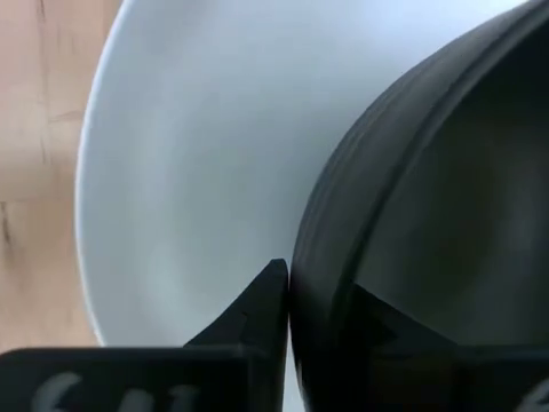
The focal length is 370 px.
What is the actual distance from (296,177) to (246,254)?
0.033 metres

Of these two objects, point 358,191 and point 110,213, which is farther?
point 110,213

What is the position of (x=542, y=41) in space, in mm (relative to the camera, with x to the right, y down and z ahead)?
(73, -45, 103)

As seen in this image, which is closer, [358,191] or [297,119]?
[358,191]

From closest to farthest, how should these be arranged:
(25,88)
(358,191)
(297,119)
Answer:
(358,191)
(25,88)
(297,119)

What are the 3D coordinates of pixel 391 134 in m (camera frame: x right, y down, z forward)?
(0.024, -0.015, 0.078)

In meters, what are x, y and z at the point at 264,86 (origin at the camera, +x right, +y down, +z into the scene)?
(-0.003, -0.038, 0.118)

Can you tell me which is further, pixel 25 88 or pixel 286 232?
pixel 286 232

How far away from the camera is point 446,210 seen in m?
0.127

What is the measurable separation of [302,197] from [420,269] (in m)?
0.048

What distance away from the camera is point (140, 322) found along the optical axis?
0.385ft

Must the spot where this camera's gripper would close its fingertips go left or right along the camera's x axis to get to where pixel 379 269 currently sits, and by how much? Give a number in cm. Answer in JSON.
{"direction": "right", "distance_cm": 3.0}

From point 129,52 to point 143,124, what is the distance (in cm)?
2.0

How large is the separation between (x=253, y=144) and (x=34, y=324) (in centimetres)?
9.5

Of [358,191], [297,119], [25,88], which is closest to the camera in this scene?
[358,191]

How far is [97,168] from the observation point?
0.098 m

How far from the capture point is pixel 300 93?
0.404ft

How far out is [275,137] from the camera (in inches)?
4.90

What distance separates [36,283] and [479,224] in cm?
15.0

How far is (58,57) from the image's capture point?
10.3cm

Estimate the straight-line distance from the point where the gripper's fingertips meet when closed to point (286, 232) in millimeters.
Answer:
28

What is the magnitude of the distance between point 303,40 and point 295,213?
2.26 inches

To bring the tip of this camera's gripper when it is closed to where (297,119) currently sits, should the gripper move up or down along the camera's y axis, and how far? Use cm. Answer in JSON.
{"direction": "up", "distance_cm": 4.9}

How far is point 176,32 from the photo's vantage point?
102mm

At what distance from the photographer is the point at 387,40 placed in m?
0.127

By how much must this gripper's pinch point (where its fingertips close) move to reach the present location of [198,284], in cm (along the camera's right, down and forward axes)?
(-3.3, 0.7, 2.0)

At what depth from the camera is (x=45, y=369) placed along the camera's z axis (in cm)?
3.5
